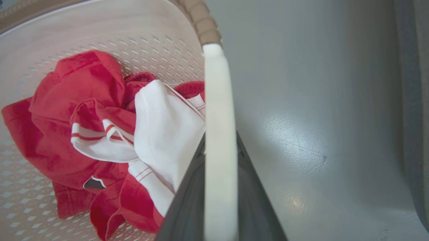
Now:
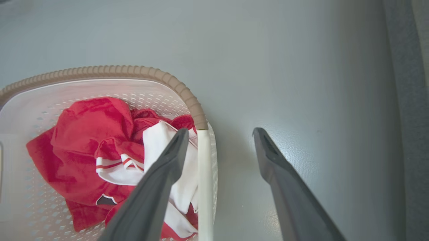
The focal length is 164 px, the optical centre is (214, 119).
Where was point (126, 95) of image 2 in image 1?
[117, 47]
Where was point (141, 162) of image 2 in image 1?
[131, 133]
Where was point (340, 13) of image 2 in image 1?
out of view
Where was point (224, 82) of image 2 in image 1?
[240, 43]
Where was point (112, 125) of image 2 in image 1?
[98, 86]
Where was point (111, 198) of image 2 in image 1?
[99, 180]
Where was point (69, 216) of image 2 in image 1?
[51, 200]
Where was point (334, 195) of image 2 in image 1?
[388, 186]
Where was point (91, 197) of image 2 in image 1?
[79, 179]
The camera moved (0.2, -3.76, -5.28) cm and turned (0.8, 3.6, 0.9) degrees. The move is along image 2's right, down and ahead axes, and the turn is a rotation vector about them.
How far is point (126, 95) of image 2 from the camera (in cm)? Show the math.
Same point in image 1: (117, 47)
Lens distortion: small
With the camera's turn undone = (117, 47) rotated by (-0.8, -3.6, -0.9) degrees = (102, 49)
Shift in y = 49 - 95 = -46 px
Pixels from centre = 49 - 119 = -70 px
Depth = (focal length * move down - pixels from centre * move ahead) / shift = (164 * (-3.76) - (-70) * (-5.28)) / (-46) = (-616.64 - 369.6) / (-46) = -986.24 / (-46) = 21.4 cm
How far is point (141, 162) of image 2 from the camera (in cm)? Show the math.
Same point in image 1: (131, 133)
Lens distortion: small
With the camera's turn undone = (131, 133) rotated by (-0.8, -3.6, -0.9) degrees = (118, 137)
Shift in y = 137 - 162 = -25 px
Pixels from centre = 137 - 119 = 18 px
Depth = (focal length * move down - pixels from centre * move ahead) / shift = (164 * (-3.76) - 18 * (-5.28)) / (-25) = (-616.64 - (-95.04)) / (-25) = -521.6 / (-25) = 20.9 cm
